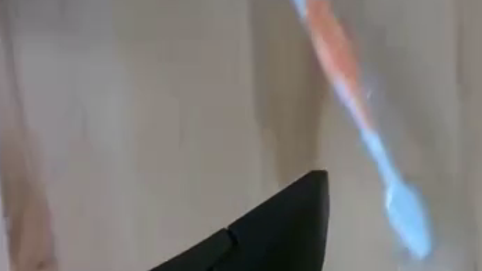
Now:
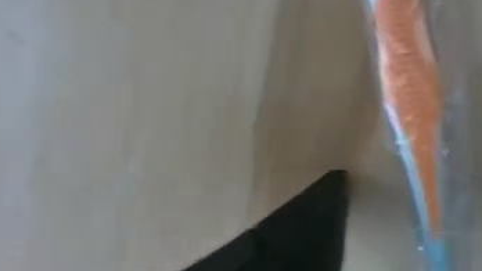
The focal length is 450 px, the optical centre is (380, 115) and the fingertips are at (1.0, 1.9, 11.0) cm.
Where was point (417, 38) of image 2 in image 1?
[334, 28]
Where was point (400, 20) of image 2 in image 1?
[321, 18]
